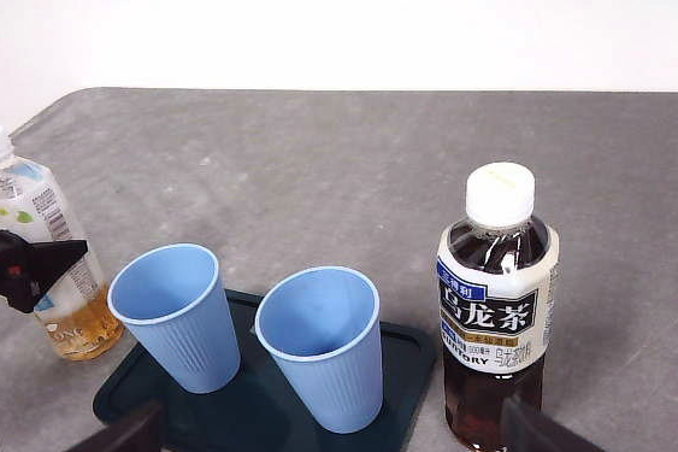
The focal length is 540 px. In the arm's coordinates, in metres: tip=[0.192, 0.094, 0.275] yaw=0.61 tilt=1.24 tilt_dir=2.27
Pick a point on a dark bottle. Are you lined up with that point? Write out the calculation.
Dark bottle: pixel (494, 313)
Where the gripper would land if lowered vertically: below the picture
Error right in the picture ≈ 0.058 m
Error up in the picture ≈ 0.125 m
Picture right, in the arm's axes = (cos(yaw), sin(yaw)) = (cos(0.61), sin(0.61)) = (0.820, 0.573)
Picture up, in the arm's axes = (-sin(yaw), cos(yaw)) = (-0.573, 0.820)
Move = error right × picture right + error up × picture up = 0.058 × (0.820, 0.573) + 0.125 × (-0.573, 0.820) = (-0.024, 0.136) m
New position = tip + move = (0.192, 0.094) + (-0.024, 0.136) = (0.168, 0.230) m
Distance to move = √((-0.024)² + 0.136²) = 0.138 m
Lined up (within 0.02 m)? 0.138 ≥ 0.02, so no
